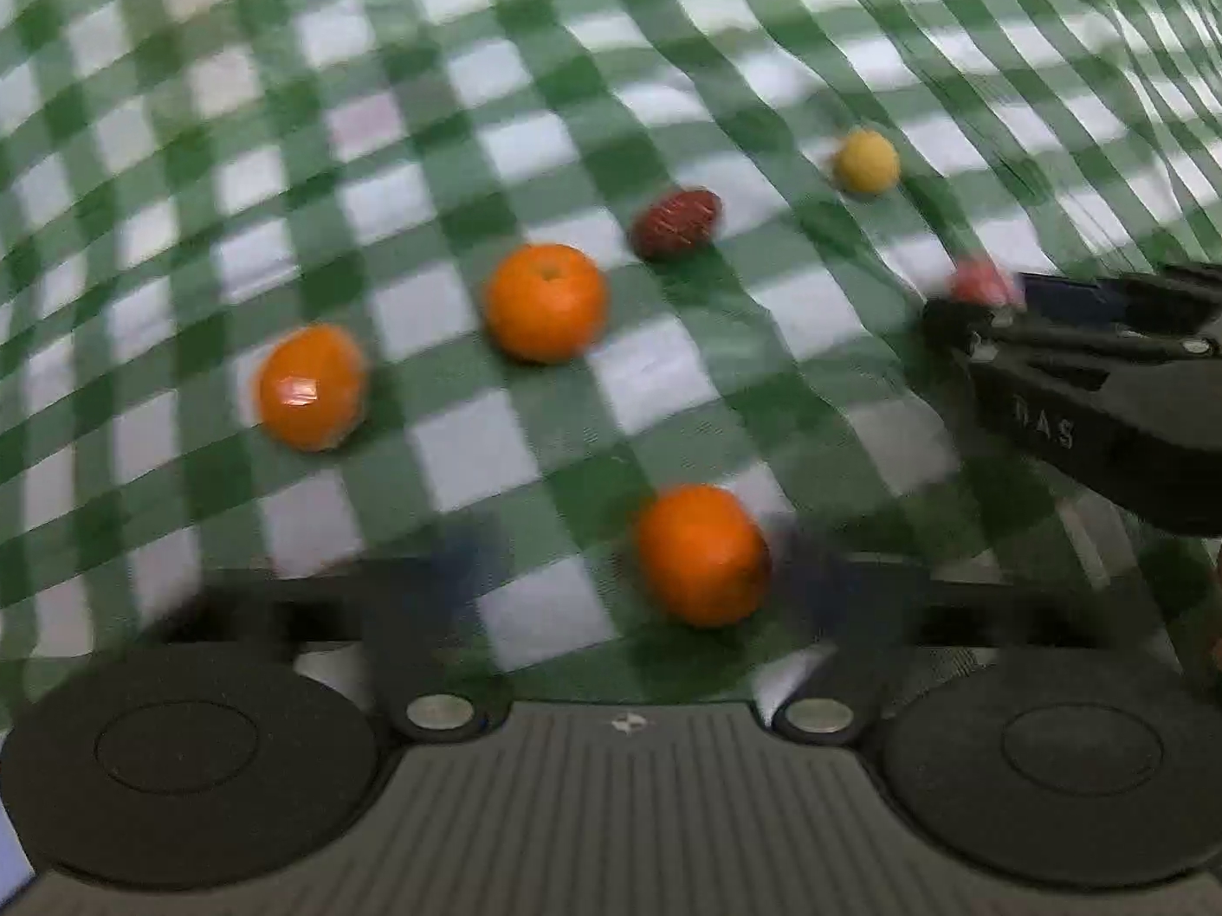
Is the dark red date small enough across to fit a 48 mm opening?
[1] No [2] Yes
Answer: 2
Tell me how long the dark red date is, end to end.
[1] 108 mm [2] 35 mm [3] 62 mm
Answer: 2
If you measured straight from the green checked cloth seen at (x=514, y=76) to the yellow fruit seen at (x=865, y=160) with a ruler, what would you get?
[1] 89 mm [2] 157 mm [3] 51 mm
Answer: 2
